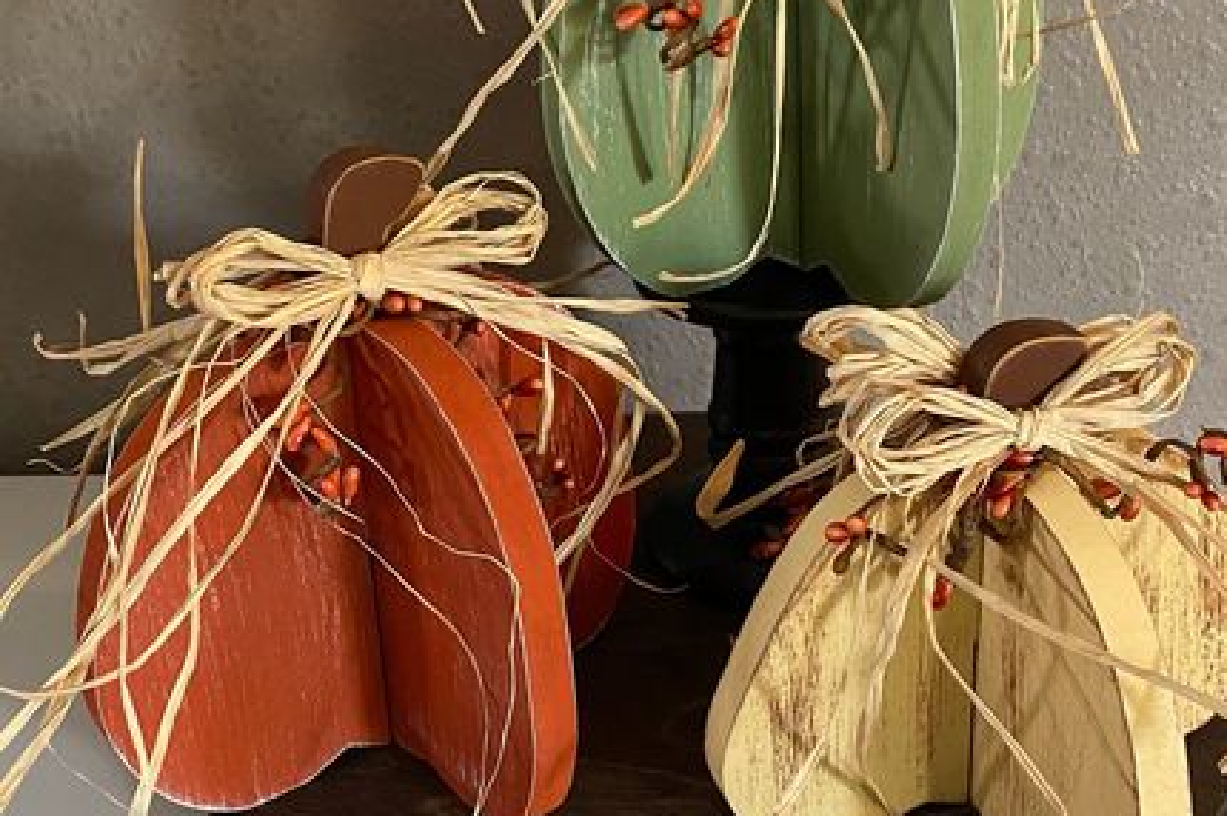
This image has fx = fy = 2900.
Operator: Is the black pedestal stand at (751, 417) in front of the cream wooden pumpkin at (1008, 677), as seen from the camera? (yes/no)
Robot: no
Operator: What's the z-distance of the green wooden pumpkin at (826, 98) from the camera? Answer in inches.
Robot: roughly 39.7 in
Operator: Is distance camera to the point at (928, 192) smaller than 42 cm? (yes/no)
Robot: no
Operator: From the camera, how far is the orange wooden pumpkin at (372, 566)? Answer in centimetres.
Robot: roughly 98.6 cm
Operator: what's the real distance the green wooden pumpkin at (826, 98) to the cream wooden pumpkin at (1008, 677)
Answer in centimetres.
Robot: roughly 21.2 cm
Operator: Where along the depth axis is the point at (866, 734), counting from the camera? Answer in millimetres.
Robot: roughly 945 mm
